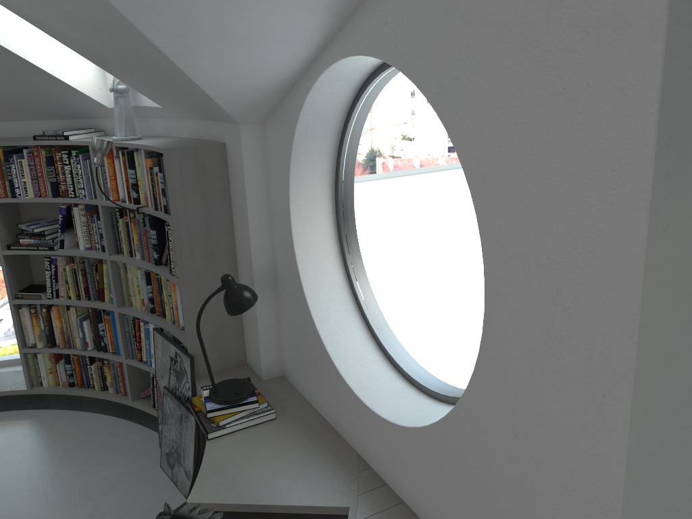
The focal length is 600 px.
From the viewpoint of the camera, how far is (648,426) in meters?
1.45

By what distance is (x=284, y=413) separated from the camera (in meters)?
3.15

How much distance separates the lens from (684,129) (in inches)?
49.9

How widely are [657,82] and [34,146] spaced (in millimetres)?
3977

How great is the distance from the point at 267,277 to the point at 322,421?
0.84 metres

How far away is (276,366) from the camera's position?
3522 mm

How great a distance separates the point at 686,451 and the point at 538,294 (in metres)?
0.55

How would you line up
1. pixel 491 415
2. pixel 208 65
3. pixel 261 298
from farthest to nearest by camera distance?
pixel 261 298 > pixel 208 65 > pixel 491 415

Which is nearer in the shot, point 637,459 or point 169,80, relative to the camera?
point 637,459

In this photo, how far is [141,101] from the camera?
3779 millimetres

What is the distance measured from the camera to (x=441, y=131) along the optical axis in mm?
29513

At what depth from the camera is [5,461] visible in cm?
401

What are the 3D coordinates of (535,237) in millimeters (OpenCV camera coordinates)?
(496, -10, 1568)

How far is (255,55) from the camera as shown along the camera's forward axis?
234cm

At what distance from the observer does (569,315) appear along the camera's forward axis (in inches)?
59.5

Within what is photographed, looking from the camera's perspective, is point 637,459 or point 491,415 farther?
point 491,415

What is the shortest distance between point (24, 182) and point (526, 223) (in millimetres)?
3748

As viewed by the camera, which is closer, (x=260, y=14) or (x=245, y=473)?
(x=260, y=14)

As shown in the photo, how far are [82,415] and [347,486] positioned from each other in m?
2.81

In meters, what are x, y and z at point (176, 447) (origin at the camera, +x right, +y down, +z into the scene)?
(-1.03, 1.25, 3.65)

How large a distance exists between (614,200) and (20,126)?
434 cm

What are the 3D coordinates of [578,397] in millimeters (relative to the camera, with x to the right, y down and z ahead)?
(594, 398, 1528)

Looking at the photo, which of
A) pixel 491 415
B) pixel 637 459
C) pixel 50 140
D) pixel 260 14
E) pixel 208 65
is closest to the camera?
pixel 637 459
